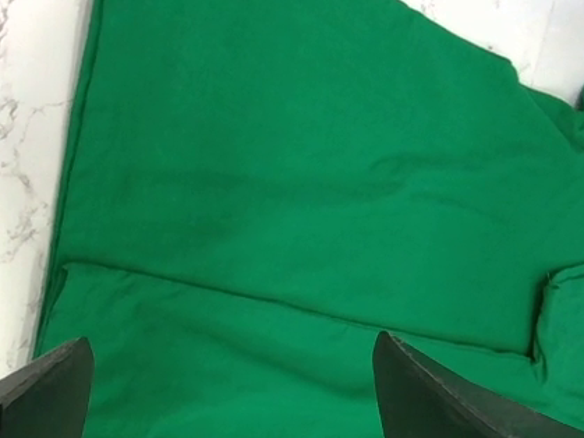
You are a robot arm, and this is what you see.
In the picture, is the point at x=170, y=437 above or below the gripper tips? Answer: below
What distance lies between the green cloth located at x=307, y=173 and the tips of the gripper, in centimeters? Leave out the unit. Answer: 20
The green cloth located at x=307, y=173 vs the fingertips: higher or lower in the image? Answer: higher
